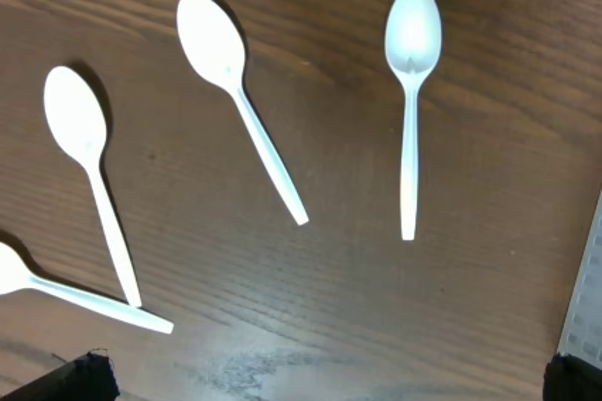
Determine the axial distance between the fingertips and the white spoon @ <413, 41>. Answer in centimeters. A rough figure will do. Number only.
25
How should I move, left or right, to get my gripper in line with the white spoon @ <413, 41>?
right
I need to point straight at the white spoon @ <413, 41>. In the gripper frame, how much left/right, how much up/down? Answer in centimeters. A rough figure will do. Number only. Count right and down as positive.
6, -4
